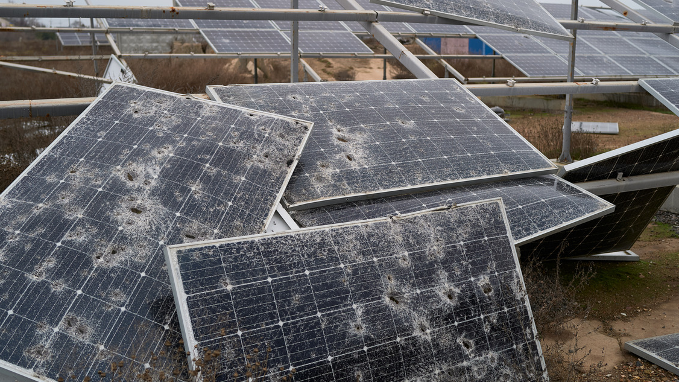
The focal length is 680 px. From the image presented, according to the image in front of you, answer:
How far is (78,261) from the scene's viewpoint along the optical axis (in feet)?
12.5

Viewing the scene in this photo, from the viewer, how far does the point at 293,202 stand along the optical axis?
15.1 ft

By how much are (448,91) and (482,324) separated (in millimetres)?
3071

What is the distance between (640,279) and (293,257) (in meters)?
5.28

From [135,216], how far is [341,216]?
1.33 meters

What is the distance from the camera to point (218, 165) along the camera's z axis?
454 cm

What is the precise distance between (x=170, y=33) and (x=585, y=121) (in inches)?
430

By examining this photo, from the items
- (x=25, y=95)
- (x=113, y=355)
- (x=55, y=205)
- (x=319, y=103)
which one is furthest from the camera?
(x=25, y=95)

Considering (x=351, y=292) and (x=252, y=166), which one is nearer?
(x=351, y=292)

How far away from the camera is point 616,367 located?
5393mm

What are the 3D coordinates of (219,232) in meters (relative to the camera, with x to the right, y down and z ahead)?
(-0.72, 0.25, 4.09)

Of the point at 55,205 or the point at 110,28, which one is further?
the point at 110,28

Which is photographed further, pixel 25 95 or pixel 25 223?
pixel 25 95

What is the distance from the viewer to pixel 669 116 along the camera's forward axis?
63.5ft

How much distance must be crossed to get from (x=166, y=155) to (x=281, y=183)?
2.57 ft

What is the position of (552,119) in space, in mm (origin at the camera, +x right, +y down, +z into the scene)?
(5384, -1811, 16986)

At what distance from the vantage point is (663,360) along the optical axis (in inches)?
208

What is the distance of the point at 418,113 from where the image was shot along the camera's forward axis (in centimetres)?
597

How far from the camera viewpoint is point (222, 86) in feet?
18.5

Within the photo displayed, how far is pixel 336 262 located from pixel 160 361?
3.52ft

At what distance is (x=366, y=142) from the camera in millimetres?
5375

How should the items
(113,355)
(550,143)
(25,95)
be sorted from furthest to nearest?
1. (25,95)
2. (550,143)
3. (113,355)

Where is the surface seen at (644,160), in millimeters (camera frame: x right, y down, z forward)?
(2886, -285, 6332)
